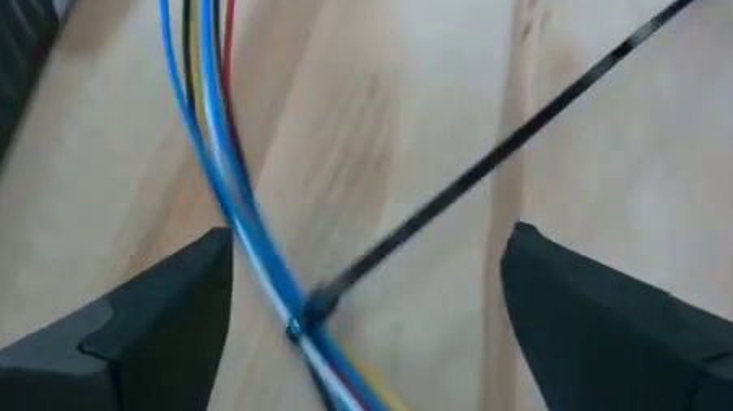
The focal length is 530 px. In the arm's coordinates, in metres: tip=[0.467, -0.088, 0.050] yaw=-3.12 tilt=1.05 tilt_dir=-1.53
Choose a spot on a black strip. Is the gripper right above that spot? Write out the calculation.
Black strip: pixel (324, 296)
Spot straight below the gripper: (359, 350)
Offset right in the picture ≈ -0.010 m
Offset up in the picture ≈ 0.017 m
Picture right, in the arm's axes = (cos(yaw), sin(yaw)) = (cos(-3.12), sin(-3.12)) = (-1.000, -0.022)
Picture up, in the arm's axes = (-sin(yaw), cos(yaw)) = (0.022, -1.000)
Move = offset right × picture right + offset up × picture up = -0.010 × (-1.000, -0.022) + 0.017 × (0.022, -1.000) = (0.010, -0.017) m
New position = tip + move = (0.467, -0.088) + (0.010, -0.017) = (0.477, -0.105) m
Length of the move = √(0.010² + (-0.017)²) = 0.01972 m
Lined up (within 0.02 m)? 0.01972 < 0.02, so yes
